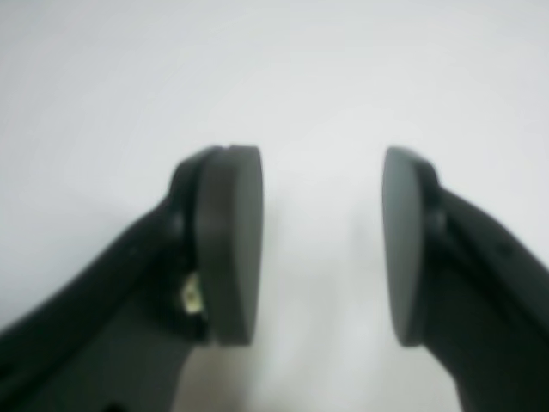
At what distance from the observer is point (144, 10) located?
0.877 ft

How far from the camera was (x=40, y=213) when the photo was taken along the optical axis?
19.6 cm

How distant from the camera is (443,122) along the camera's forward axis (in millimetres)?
233

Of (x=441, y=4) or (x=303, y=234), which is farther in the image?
(x=441, y=4)

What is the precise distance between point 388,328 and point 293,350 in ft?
0.12

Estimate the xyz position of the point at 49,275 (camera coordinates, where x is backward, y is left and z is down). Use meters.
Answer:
(-0.182, 0.082, 0.026)

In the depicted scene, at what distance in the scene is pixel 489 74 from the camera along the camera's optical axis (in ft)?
0.83

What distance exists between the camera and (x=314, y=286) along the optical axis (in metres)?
0.18

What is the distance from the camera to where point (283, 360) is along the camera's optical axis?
6.62 inches

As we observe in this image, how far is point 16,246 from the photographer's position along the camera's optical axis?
18.8 cm

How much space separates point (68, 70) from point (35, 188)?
0.229 feet

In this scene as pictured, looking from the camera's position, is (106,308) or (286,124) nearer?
(106,308)

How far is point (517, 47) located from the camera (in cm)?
26.7

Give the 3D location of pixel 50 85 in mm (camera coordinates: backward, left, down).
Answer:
(-235, 105, -57)

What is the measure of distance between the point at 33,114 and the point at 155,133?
0.183 feet

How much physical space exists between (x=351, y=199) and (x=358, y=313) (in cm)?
5.2

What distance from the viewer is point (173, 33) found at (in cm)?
25.9

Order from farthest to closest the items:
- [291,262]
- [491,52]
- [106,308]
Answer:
1. [491,52]
2. [291,262]
3. [106,308]

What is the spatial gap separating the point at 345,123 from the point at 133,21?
0.13 meters

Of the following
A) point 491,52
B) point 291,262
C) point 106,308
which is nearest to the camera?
point 106,308

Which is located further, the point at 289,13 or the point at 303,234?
the point at 289,13

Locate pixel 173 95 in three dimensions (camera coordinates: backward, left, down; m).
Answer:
(-0.235, 0.048, -0.054)

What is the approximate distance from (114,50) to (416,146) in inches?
6.31
